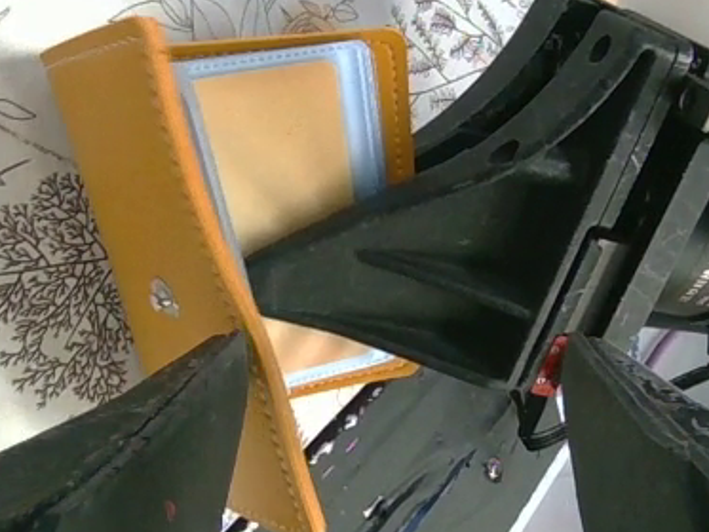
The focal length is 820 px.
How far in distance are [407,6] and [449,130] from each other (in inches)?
3.69

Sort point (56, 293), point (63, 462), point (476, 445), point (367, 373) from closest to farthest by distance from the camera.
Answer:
point (63, 462), point (56, 293), point (367, 373), point (476, 445)

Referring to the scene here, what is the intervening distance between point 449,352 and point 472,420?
0.447 feet

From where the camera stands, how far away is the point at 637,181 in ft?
0.648

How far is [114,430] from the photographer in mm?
98

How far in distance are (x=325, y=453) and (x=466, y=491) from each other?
93 millimetres

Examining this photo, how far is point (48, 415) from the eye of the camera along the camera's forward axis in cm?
20.2

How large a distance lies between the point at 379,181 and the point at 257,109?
0.134ft

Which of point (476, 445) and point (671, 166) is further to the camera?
point (476, 445)

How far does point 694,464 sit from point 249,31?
0.194 m

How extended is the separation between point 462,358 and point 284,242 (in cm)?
5.7

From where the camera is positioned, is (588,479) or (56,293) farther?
(56,293)

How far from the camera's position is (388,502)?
0.308 meters

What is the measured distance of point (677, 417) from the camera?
0.100 m

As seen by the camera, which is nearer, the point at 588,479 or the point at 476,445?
the point at 588,479

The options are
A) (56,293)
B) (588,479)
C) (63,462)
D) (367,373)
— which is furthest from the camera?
(367,373)

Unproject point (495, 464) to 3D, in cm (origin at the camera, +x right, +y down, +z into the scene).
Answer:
(6.3, 8.8, 35.9)

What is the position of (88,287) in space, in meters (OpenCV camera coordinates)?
(-0.065, 0.005, 0.208)

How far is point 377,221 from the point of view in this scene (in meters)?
0.203

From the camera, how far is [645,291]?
203mm

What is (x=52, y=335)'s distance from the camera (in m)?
0.201

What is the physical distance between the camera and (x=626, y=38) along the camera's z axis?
18.3 cm

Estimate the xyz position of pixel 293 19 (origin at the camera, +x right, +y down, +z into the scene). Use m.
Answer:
(-0.018, -0.076, 0.255)
